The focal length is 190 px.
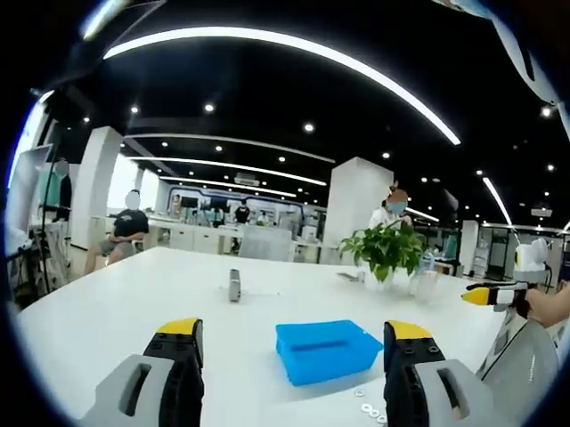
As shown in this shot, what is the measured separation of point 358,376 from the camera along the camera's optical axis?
9.29 inches

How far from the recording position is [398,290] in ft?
2.590

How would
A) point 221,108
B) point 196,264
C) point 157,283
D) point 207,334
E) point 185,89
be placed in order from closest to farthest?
point 207,334, point 157,283, point 196,264, point 185,89, point 221,108

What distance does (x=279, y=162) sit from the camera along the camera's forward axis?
4.382m

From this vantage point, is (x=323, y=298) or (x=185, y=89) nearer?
(x=323, y=298)

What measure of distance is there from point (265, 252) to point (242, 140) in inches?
98.61

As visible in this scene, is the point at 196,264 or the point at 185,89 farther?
the point at 185,89

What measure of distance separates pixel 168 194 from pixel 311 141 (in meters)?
4.906

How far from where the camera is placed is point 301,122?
2.568 m

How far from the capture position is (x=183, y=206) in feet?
15.107

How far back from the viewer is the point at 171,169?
4.812 metres

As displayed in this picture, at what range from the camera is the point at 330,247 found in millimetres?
3174

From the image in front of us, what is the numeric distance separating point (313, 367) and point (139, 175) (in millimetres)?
6293

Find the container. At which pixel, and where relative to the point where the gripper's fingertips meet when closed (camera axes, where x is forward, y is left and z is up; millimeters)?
[328,349], offset (206, -63, -179)

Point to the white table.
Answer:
(108,329)

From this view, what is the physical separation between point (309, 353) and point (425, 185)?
4.467 m

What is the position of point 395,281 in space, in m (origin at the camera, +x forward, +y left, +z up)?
(0.966, -0.593, -0.297)

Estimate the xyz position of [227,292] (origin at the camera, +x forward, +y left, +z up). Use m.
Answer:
(0.551, 0.215, -0.195)

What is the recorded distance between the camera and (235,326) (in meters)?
0.362
